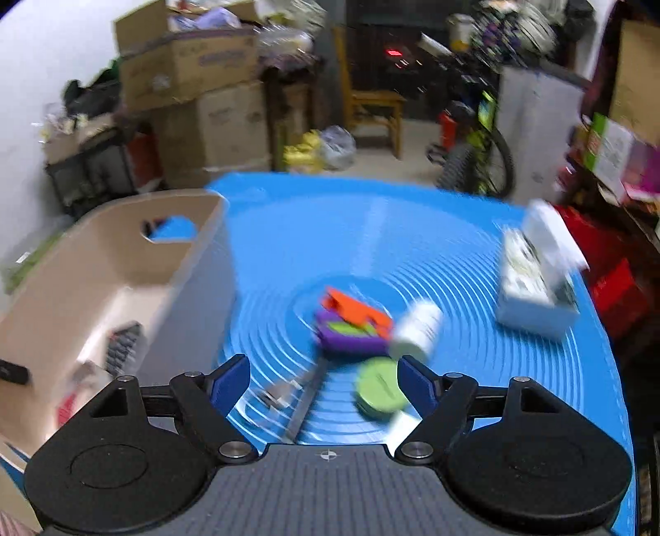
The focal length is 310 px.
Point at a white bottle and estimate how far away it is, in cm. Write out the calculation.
Position in the image: (416, 332)
Opposite edges: (395, 324), (436, 337)
Apparent size = sqrt((436 - 395)^2 + (337 - 324)^2) = 43 px
Actual size ≈ 3.8 cm
Depth = focal length * actual size / apparent size = 310 * 3.8 / 43 = 27.4 cm
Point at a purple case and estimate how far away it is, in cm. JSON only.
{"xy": [333, 341], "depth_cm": 25.9}
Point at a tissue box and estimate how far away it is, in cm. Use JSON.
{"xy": [530, 308], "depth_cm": 26.4}
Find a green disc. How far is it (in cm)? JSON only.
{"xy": [379, 397], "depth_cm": 23.4}
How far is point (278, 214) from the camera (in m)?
0.484
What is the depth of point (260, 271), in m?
0.381
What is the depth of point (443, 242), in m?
0.416
